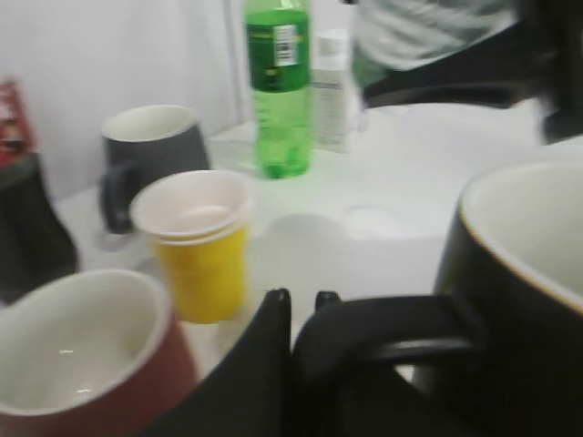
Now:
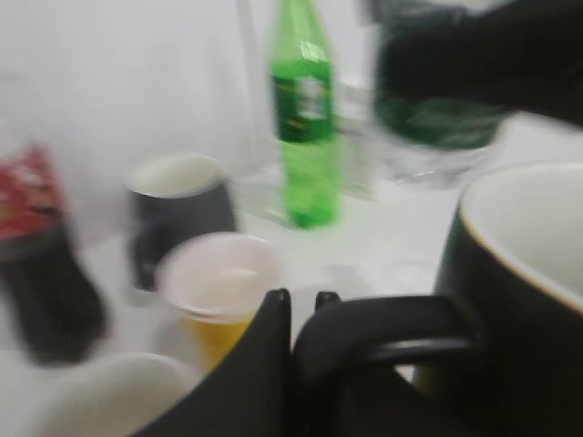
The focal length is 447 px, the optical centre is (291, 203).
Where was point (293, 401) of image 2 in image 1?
on the gripper
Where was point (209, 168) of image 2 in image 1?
[182, 116]
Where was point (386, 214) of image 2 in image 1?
[360, 168]
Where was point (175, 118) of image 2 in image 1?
[148, 70]
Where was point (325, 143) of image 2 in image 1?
[301, 95]
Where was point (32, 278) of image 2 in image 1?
[1, 209]
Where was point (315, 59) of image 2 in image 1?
[289, 3]
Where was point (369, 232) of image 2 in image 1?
[343, 184]
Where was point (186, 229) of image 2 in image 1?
[159, 171]
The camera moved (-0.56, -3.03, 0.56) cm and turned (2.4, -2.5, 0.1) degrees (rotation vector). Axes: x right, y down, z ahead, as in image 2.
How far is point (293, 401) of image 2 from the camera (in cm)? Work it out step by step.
In image 1: it moves with the camera, so can't triangulate
Depth by eye ≈ 8.0 cm
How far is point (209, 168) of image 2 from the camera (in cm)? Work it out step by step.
In image 1: (182, 116)
Lens distortion: small
Without the rotation = (182, 116) rotated by (-2.4, 2.5, -0.1) degrees = (203, 136)
Parallax in y = 136 − 168 = -32 px
Pixels from centre = 136 − 203 = -67 px
Depth = (focal length × move down − pixels from centre × move ahead) ÷ parallax = (447 × (-3.03) − (-67) × 0.56) ÷ (-32) = (-1354.41 − (-37.52)) ÷ (-32) = -1316.89 ÷ (-32) = 41.2 cm
